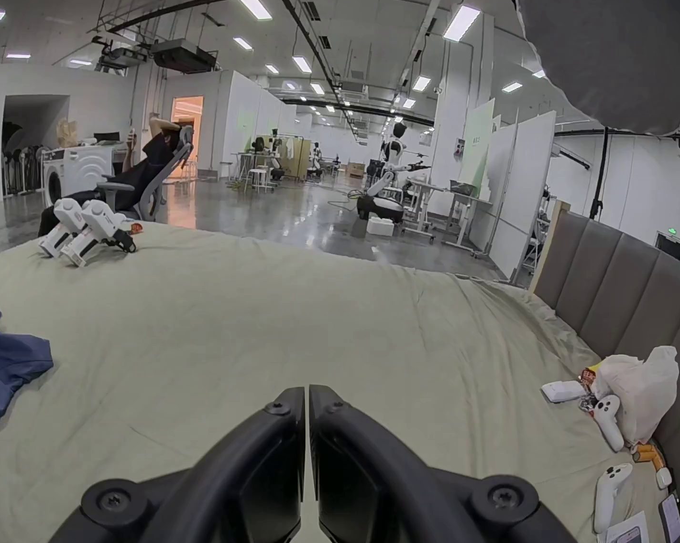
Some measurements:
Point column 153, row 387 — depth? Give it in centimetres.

29.7 cm

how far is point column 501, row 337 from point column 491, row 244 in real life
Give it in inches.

118.0 in

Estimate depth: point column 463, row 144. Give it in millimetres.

4935 mm

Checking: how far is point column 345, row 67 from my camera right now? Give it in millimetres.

6260 mm

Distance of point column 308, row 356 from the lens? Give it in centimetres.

44.3 cm

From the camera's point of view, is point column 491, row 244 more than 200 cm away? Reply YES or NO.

YES

